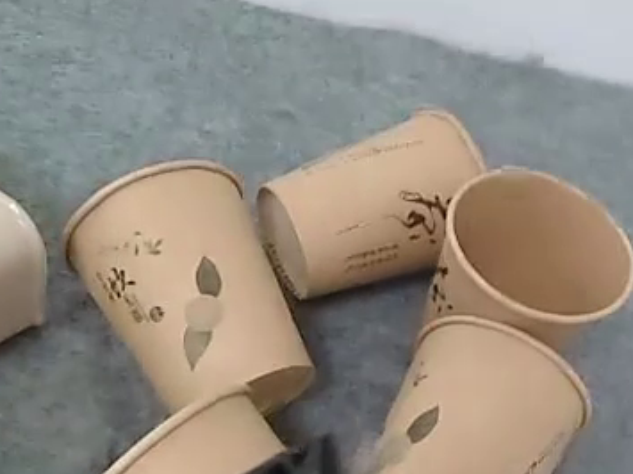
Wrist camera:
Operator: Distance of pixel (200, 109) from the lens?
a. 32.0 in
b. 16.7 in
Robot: b. 16.7 in
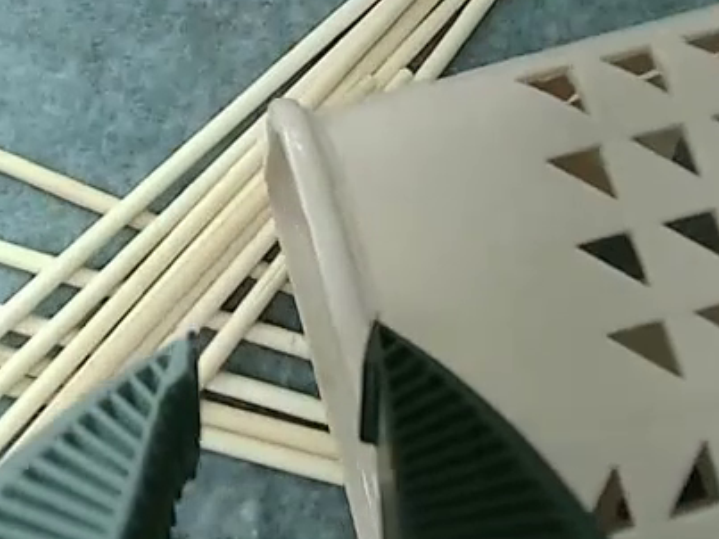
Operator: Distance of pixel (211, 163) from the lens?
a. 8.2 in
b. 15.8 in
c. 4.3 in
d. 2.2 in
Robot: a. 8.2 in
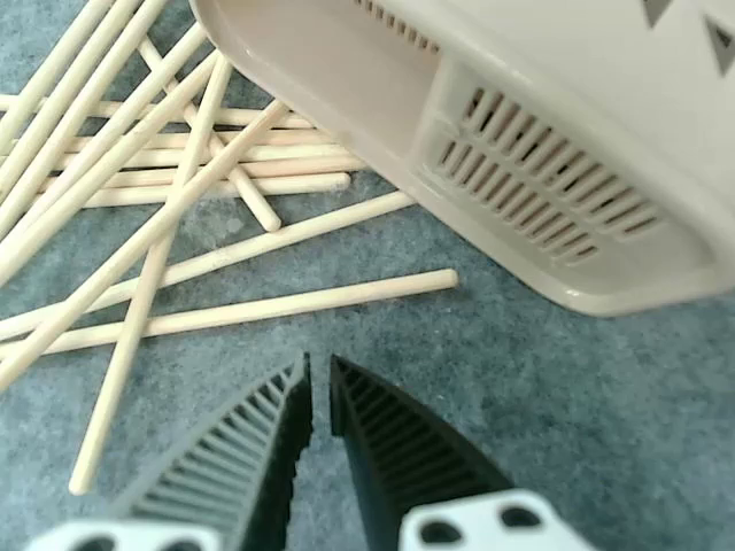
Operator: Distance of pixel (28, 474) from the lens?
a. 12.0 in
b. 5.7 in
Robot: b. 5.7 in
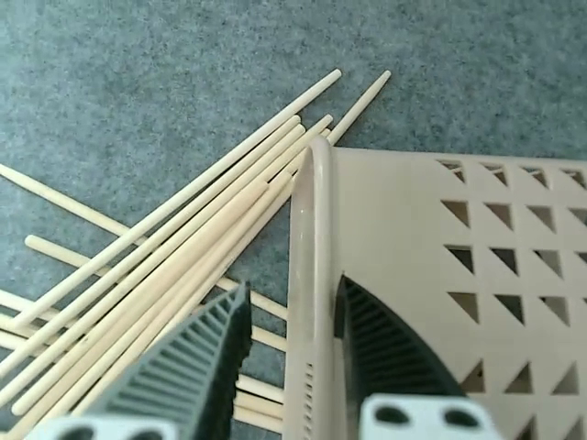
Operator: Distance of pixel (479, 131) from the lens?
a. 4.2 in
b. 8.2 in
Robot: b. 8.2 in
